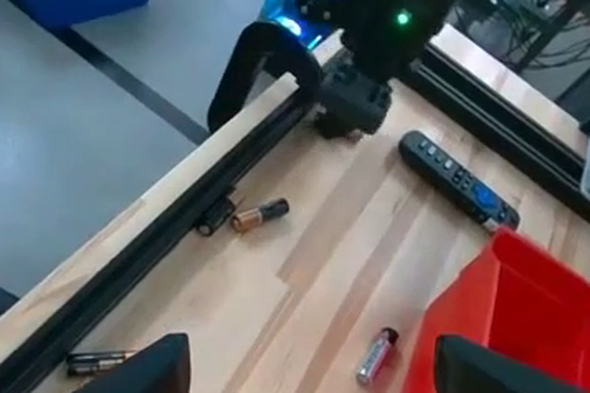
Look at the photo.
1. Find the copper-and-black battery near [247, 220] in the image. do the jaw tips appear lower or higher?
In the image, the jaw tips appear lower than the copper-and-black battery near [247, 220].
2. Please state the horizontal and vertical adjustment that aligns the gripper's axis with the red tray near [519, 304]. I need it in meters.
The gripper should go 0.175 m right and 0.106 m down.
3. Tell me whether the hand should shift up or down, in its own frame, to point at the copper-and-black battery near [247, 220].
You'd move down.
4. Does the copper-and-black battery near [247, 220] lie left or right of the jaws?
Left for the copper-and-black battery near [247, 220].
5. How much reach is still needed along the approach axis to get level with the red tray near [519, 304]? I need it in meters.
0.271 m ahead.
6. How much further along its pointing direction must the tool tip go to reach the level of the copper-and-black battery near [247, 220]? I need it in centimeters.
Around 30.0 cm to go.
